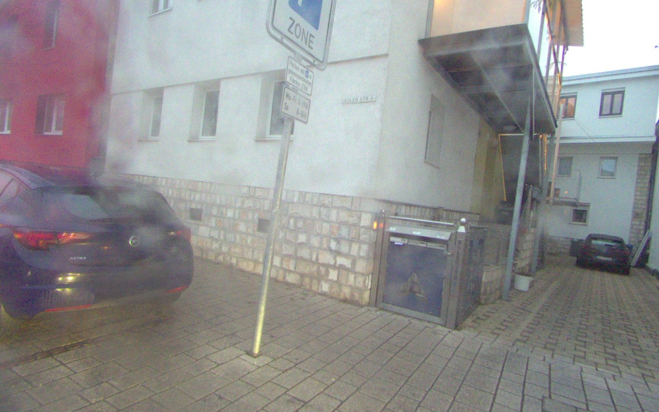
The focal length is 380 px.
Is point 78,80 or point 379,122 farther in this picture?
point 78,80

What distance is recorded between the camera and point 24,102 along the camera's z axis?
12.1 metres

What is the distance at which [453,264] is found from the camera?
15.8 ft

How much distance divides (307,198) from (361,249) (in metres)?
1.23

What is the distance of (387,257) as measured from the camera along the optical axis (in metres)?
5.34

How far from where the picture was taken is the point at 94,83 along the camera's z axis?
10150 millimetres

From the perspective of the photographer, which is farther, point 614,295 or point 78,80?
point 78,80

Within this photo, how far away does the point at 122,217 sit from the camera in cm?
337

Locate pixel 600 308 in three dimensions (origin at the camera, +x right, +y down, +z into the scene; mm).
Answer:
(5411, 1973, 7560)

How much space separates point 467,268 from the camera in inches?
190

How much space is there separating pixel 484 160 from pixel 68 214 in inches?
376

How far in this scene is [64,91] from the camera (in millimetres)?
10828

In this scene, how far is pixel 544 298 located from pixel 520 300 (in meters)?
1.04

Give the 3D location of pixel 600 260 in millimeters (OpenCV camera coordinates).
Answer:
(10967, 2134, 15334)

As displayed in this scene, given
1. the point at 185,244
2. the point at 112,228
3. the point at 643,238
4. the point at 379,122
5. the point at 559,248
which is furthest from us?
the point at 559,248

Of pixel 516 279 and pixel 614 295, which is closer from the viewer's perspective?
pixel 516 279

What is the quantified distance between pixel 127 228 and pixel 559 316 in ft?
22.0

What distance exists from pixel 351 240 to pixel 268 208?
1711 mm

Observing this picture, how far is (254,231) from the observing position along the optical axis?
656 cm

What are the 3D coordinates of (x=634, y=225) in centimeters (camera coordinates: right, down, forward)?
(1595, 97, 1990)

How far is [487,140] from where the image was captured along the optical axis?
1016cm

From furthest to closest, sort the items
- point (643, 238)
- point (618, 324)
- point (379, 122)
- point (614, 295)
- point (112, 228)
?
1. point (643, 238)
2. point (614, 295)
3. point (618, 324)
4. point (379, 122)
5. point (112, 228)

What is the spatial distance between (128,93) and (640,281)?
17.8 m
